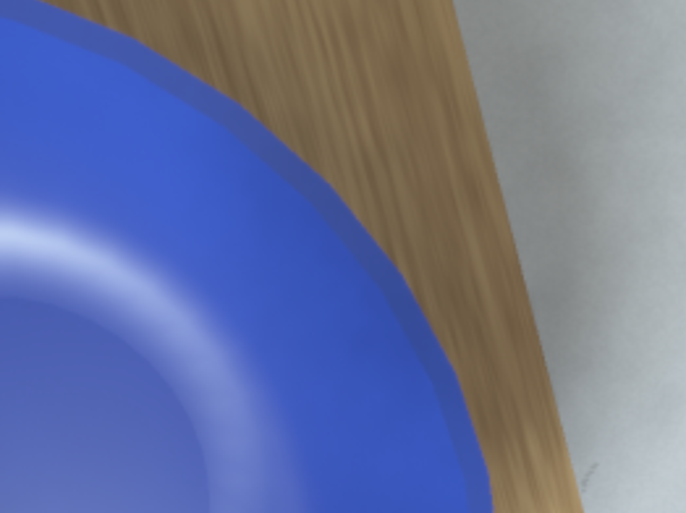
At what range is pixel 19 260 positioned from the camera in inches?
5.78

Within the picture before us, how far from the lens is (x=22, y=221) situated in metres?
0.143

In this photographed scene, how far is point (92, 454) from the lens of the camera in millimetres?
151

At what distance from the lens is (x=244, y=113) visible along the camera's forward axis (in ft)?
0.350

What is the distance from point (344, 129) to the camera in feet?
0.477

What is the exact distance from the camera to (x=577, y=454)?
0.151 m

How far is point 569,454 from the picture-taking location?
15.1cm
